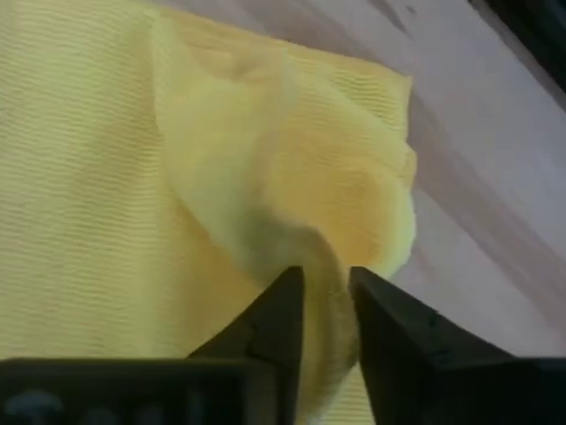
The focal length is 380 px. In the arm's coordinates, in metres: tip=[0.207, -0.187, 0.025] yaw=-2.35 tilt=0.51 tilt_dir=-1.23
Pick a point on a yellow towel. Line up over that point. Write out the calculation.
Yellow towel: at (160, 155)
Going straight down, the gripper lands at: (326, 280)
Gap right in the image: about -0.049 m
Gap up in the image: about 0.041 m
Image right, in the arm's axes = (cos(yaw), sin(yaw)) = (cos(-2.35), sin(-2.35)) = (-0.703, -0.711)
Image up, in the arm's axes = (-sin(yaw), cos(yaw)) = (0.711, -0.703)
Move = gap right * image right + gap up * image up = -0.049 * (-0.703, -0.711) + 0.041 * (0.711, -0.703) = (0.064, 0.006) m
New position = tip + move = (0.207, -0.187) + (0.064, 0.006) = (0.271, -0.181) m
Distance to move = sqrt(0.064^2 + 0.006^2) = 0.064 m
Already lined up (within 0.02 m)? 0.064 >= 0.02, so no
